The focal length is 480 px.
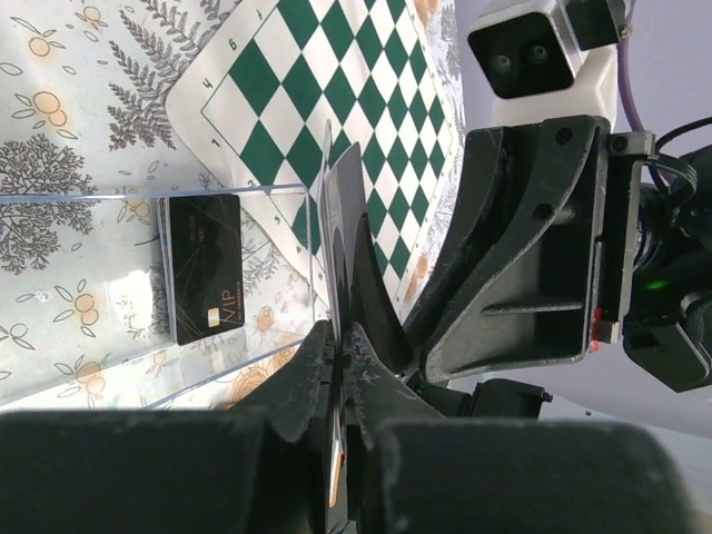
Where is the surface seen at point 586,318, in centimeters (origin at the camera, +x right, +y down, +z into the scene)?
(9.4, 2.1, 19.7)

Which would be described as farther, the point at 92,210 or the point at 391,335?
the point at 92,210

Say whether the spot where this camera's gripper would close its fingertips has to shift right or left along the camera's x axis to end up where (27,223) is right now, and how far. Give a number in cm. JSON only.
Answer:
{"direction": "left", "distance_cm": 14.3}

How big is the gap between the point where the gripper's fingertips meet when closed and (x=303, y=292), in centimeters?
24.2

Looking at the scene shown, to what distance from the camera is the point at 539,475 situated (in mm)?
31

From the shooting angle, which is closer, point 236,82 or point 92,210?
point 92,210

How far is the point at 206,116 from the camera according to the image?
0.957 ft

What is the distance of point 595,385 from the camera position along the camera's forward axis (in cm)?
77.2

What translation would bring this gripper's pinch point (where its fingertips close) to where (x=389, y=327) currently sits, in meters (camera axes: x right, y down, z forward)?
(0.018, 0.002, 0.024)

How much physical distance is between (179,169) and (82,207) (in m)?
0.063

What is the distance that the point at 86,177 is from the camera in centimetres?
23.3

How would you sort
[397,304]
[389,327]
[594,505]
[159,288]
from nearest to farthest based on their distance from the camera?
[594,505], [389,327], [159,288], [397,304]

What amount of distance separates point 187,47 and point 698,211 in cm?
28.7

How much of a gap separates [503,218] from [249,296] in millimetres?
190

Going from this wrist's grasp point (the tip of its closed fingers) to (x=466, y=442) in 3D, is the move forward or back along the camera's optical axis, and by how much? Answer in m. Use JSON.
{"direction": "back", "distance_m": 0.116}

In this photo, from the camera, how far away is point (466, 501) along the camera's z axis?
30 mm

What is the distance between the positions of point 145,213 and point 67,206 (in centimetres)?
4.2

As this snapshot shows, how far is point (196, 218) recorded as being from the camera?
27.4 cm

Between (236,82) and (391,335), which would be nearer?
(391,335)

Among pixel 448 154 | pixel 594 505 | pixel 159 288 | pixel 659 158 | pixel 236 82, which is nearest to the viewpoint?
pixel 594 505

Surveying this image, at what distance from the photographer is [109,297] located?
247 mm

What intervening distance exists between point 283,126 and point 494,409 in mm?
359

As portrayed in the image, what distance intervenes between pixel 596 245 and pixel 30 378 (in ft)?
0.848

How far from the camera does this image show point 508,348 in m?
0.196

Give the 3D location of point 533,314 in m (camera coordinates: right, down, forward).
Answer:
(0.075, 0.020, 0.204)

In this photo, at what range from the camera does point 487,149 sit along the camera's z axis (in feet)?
0.726

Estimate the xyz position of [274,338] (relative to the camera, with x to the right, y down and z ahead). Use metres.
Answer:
(-0.062, 0.054, 0.361)
